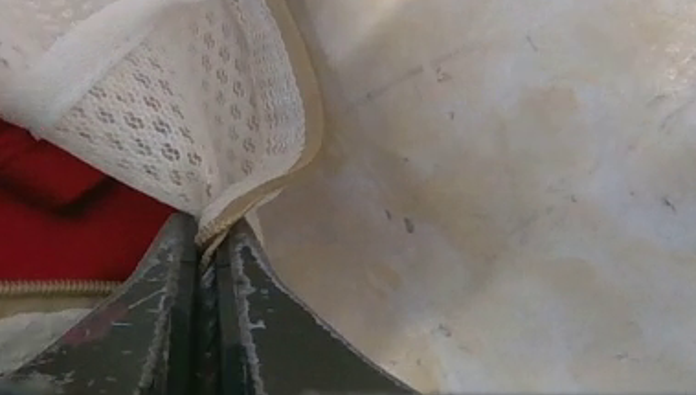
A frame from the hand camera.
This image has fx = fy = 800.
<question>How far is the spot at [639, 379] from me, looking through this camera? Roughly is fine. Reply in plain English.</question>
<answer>Somewhere near 6 inches.</answer>
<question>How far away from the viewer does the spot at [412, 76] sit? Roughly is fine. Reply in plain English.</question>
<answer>About 6 inches from the camera.</answer>
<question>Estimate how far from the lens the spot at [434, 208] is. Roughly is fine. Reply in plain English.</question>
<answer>The camera is 6 inches from the spot at [434, 208].</answer>
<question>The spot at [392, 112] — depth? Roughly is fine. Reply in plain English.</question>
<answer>Maybe 7 inches.</answer>
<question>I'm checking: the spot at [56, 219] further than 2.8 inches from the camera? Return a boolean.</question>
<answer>true</answer>
